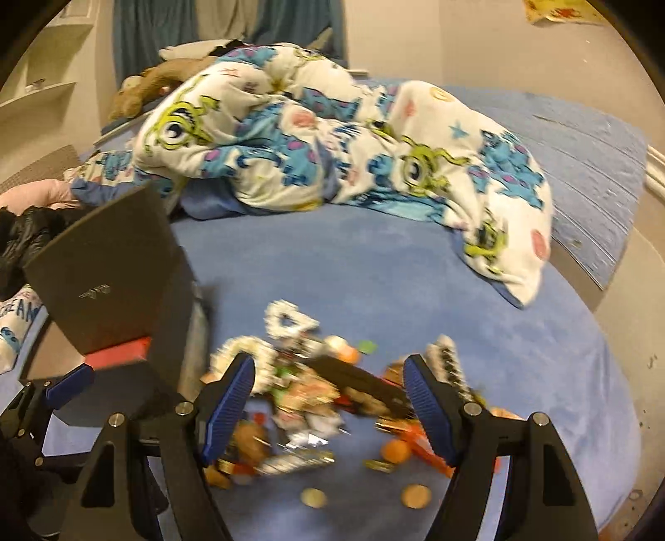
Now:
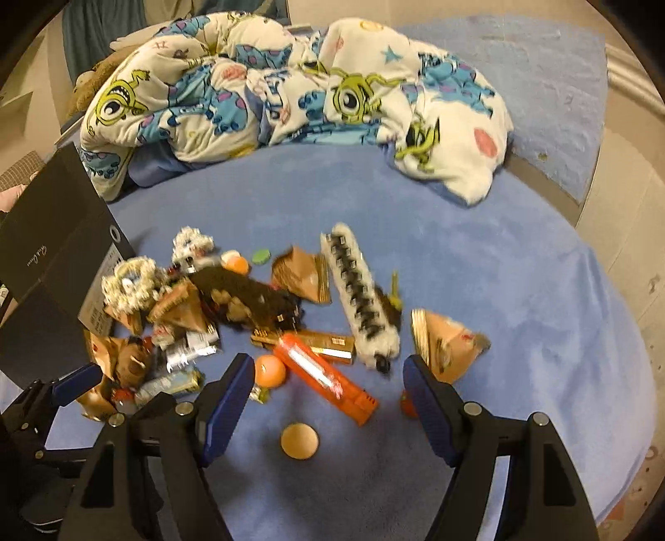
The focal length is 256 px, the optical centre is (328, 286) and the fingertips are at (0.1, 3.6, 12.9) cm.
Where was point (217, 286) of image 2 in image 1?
[353, 385]
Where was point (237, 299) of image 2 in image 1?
[378, 401]
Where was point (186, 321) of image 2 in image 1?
[314, 408]
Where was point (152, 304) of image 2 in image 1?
[272, 388]
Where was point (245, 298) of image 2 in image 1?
[383, 398]
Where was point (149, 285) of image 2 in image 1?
[271, 371]
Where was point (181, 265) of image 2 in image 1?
[294, 349]
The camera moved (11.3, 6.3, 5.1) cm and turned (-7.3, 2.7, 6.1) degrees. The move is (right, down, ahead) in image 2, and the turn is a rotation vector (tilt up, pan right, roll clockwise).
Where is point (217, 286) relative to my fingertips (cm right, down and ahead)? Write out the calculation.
In image 1: (353, 385)
Lens distortion: too large to triangulate
Estimated depth ≈ 19.5 cm
Right of the camera ≈ -9.0 cm
Down from the camera ≈ 0.0 cm
Offset = (right, down, depth) − fingertips = (-9.0, 0.0, 19.5) − (0.1, 3.6, 12.9) = (-9.1, -3.6, 6.6) cm
Would the fingertips close on that exact spot? no
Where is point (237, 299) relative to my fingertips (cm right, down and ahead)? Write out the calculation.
In image 1: (378, 401)
Lens distortion: too large to triangulate
Estimated depth ≈ 18.1 cm
Right of the camera ≈ -6.8 cm
Down from the camera ≈ 1.0 cm
Offset = (right, down, depth) − fingertips = (-6.8, 1.0, 18.1) − (0.1, 3.6, 12.9) = (-6.9, -2.6, 5.2) cm
Would the fingertips close on that exact spot? no
